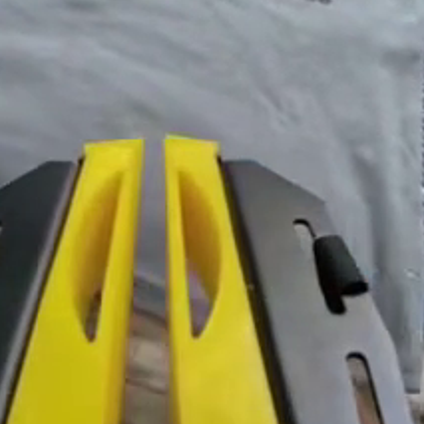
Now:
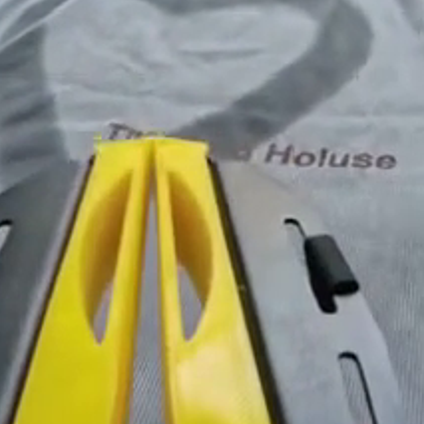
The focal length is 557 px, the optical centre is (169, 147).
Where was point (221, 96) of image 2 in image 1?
out of view
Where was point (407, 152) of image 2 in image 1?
out of view
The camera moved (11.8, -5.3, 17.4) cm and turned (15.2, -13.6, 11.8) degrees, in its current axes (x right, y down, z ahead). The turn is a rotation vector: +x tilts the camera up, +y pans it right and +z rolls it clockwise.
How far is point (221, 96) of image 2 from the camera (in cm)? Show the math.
Match in image 1: out of view, so can't triangulate
Estimated depth ≈ 37.7 cm
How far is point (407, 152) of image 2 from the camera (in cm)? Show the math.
Match in image 1: out of view, so can't triangulate
Estimated depth ≈ 30.3 cm
